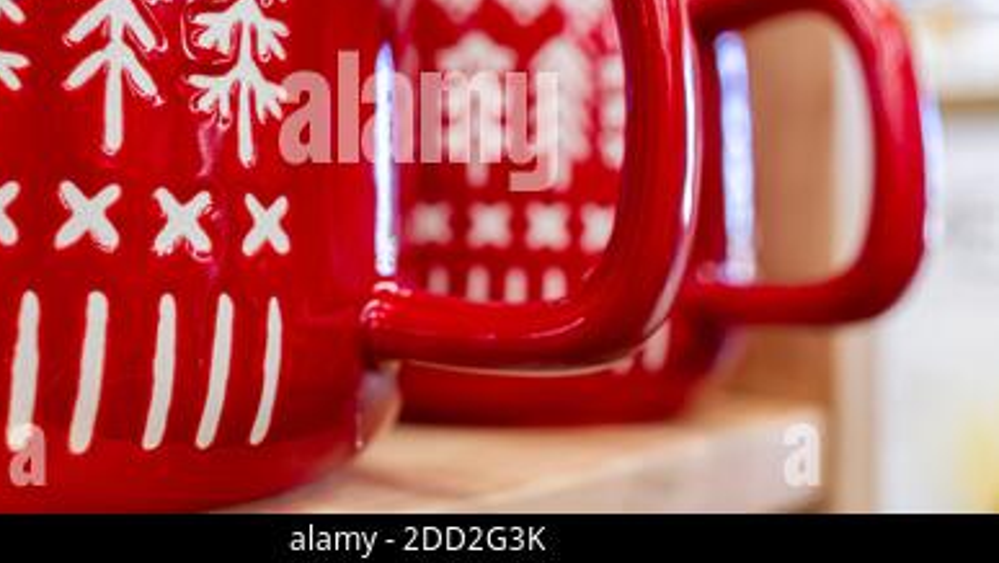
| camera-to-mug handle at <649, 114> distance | 30.8 centimeters |
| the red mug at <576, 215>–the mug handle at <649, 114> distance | 9.5 centimeters |
